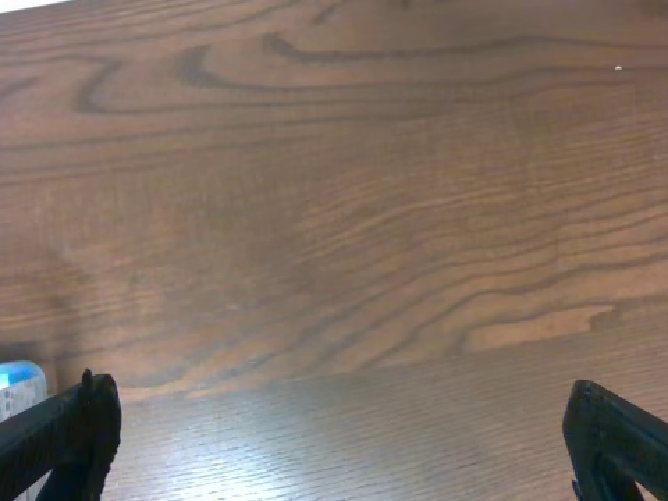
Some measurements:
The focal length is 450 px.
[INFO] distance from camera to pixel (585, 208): 0.352 metres.
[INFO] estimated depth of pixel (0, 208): 0.383 metres.
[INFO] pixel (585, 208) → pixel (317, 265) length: 0.217 metres.
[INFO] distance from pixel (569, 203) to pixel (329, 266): 0.197 metres.
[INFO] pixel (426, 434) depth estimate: 0.346 metres.
